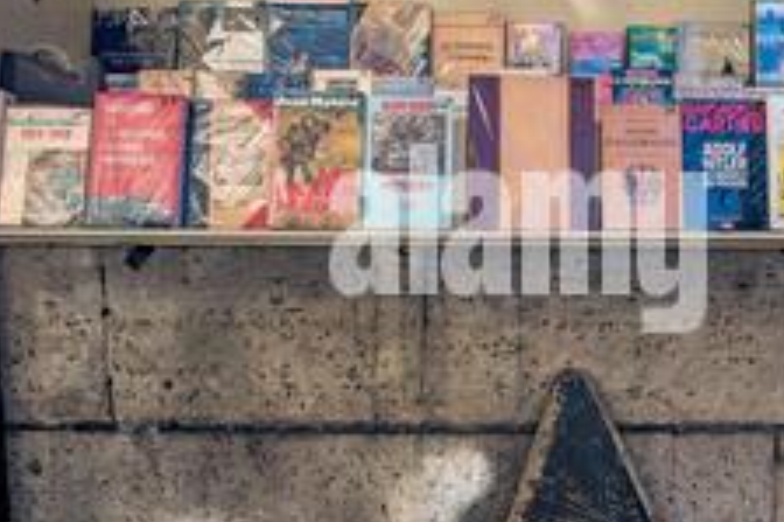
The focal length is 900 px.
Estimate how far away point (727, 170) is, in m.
2.336
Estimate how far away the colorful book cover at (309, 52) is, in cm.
287.7
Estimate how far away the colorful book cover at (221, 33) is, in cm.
284.8
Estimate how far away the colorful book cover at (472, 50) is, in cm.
285.7
